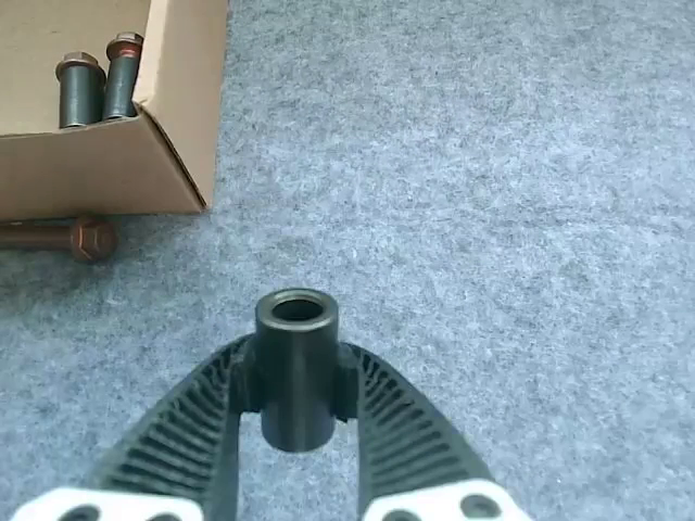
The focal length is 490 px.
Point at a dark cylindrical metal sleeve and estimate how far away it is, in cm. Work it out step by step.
Position in the image: (295, 341)
Opposite edges: (291, 451), (296, 289)
Apparent span = √((296 - 291)² + (451 - 289)²) = 162 px
True span ≈ 3.9 cm
Distance = focal length × true span / apparent span = 490 × 3.9 / 162 = 11.8 cm
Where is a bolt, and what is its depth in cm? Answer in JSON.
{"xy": [90, 239], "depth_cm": 19.0}
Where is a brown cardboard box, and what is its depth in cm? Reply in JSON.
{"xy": [148, 163], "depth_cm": 17.0}
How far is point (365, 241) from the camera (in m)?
0.196
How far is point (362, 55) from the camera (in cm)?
23.3
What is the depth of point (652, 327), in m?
0.177
